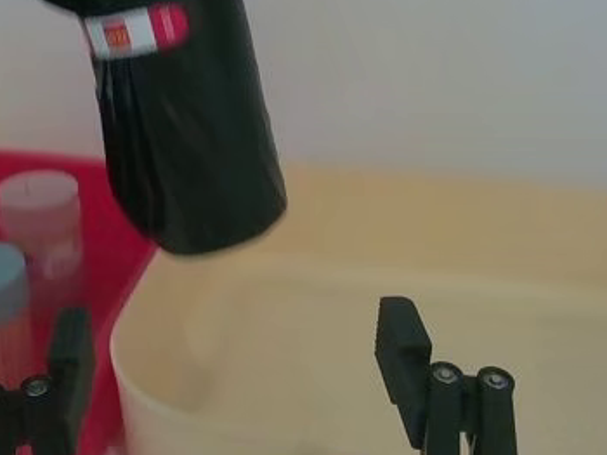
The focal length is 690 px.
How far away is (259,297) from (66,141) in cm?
20.9

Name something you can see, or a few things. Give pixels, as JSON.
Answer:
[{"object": "bag", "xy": [177, 84]}]

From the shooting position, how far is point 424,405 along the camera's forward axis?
15.3cm

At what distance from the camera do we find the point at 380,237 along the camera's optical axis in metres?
0.440

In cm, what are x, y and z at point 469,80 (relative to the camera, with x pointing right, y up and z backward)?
(10.7, 9.6, -45.9)

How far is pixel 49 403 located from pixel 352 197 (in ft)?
1.006

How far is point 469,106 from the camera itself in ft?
1.542

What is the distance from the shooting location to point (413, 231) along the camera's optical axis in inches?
17.19

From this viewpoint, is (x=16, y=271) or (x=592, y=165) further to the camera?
(x=592, y=165)

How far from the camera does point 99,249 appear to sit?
449 millimetres

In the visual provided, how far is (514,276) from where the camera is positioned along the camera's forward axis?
1.450 ft

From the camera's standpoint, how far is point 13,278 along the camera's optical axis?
0.961ft

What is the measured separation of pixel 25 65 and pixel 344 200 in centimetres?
26.5

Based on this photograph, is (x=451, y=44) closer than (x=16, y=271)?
No

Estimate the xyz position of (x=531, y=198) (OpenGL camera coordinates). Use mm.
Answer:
(131, 18, -423)

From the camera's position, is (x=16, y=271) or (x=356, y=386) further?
(x=356, y=386)

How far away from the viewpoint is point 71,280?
0.389 m

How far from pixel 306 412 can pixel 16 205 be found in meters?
0.189
